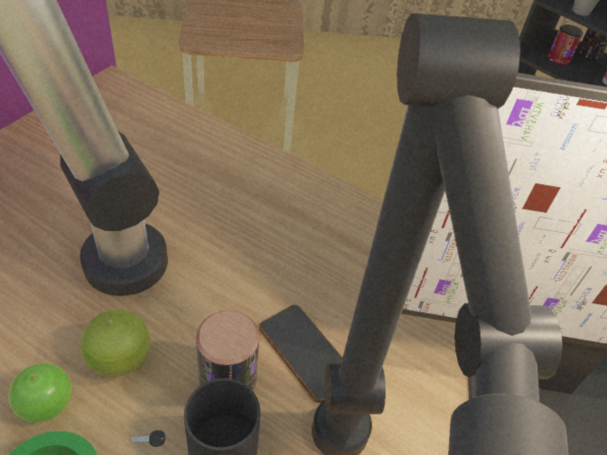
Input: Camera-wise, the phone at column 301, row 348 or the surface at column 553, row 280, which is closer?
Output: Pretty sure it's the surface at column 553, row 280.
Input: What's the camera's distance to the key at column 151, row 439?
Output: Around 715 millimeters.
Input: I want the one farther from the camera, the surface at column 88, row 352 or the surface at column 359, row 181.
Output: The farther one is the surface at column 359, row 181.
Input: camera to the can at column 228, row 348 distance pls
Output: 687 millimeters or so.
Input: For the log: distance between the key at column 151, row 439 and the surface at column 88, row 352?
Output: Around 128 millimeters.
Input: Tell me if the surface at column 381, row 162 is nearer to the camera than 1200 millimeters. Yes or no?
Output: No.
